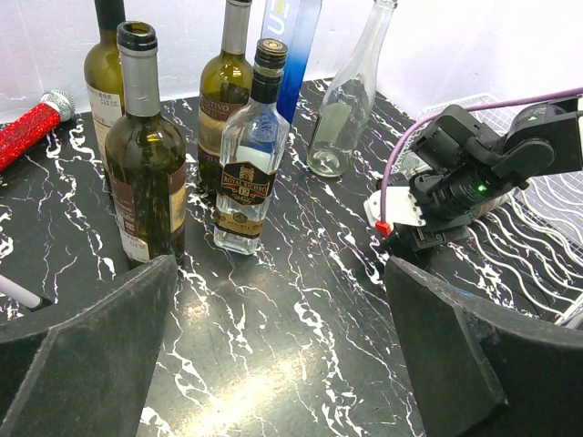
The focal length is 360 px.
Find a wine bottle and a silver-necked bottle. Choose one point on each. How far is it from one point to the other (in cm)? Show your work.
Wine bottle: at (228, 76), depth ≈ 43.0 cm
Silver-necked bottle: at (349, 99), depth ≈ 55.6 cm
Difference in the image plane ≈ 17.0 cm
Depth difference = 55.6 − 43.0 = 12.6 cm
Total distance = √(difference in the image plane² + depth difference²) = √(17.0² + 12.6²) = 21.2 cm
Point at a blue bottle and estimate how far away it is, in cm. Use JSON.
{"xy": [290, 20], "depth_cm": 48.2}
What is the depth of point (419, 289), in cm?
11.3
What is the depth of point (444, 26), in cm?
78.9
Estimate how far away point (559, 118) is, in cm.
33.9
